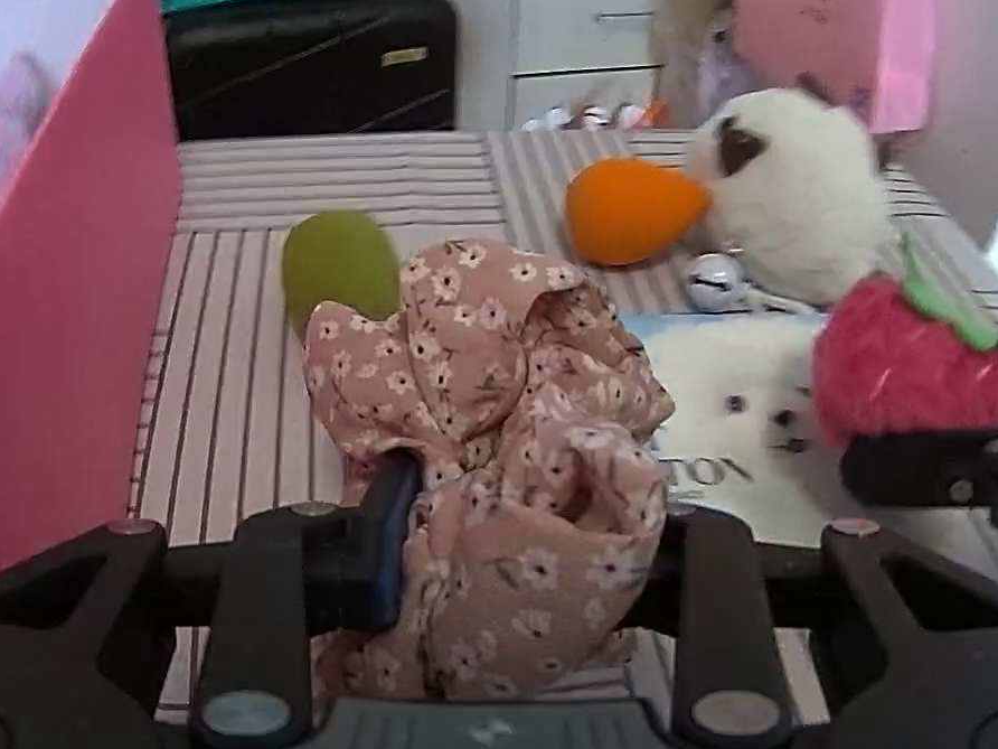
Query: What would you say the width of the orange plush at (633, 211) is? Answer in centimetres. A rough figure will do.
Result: 5 cm, roughly.
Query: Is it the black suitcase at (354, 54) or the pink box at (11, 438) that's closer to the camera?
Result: The pink box sits closer.
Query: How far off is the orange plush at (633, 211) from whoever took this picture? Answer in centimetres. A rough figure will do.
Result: Its depth is about 29 cm.
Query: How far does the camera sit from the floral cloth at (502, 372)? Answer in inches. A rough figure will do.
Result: That's 6 in.
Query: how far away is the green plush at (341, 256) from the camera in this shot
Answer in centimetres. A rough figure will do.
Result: That's 25 cm.
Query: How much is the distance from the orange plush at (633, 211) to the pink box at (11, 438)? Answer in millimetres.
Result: Close to 216 mm.
